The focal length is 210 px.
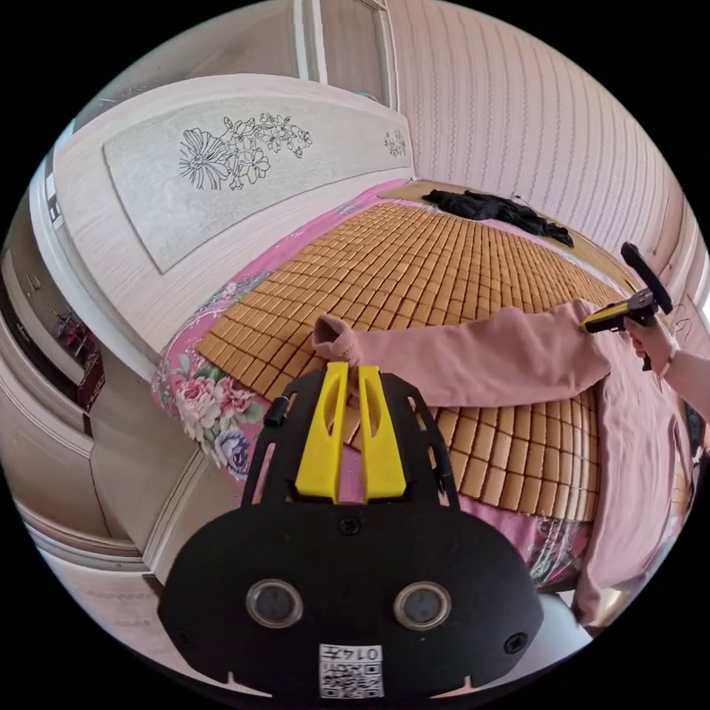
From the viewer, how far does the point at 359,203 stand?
72.2 centimetres

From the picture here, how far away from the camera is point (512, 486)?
16.6 cm

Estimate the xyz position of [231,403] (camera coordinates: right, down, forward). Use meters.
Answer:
(-0.172, 0.056, 0.253)

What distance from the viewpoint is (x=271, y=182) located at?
395 millimetres

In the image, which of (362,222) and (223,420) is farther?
(362,222)

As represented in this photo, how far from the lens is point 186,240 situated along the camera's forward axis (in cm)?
29.1

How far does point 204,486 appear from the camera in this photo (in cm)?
66.0

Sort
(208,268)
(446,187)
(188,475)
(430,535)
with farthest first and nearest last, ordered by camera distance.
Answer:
1. (446,187)
2. (188,475)
3. (208,268)
4. (430,535)

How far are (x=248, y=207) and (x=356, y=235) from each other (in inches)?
11.55

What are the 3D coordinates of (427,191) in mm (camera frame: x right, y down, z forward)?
(407, -990, 927)

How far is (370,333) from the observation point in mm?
295

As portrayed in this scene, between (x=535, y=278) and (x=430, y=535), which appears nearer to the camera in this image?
(x=430, y=535)

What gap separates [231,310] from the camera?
0.358 metres

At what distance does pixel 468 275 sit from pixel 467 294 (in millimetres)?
82

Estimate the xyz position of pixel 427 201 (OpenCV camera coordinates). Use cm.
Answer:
(32.9, -74.5, 76.5)

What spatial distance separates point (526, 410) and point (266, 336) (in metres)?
0.387

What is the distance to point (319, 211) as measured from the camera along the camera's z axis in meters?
0.609

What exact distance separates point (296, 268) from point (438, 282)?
30.3 cm

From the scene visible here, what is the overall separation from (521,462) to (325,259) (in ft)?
1.646

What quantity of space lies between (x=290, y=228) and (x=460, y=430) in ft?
2.159

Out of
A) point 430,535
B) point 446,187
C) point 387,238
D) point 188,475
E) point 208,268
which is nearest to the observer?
point 430,535

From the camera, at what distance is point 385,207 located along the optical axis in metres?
0.676
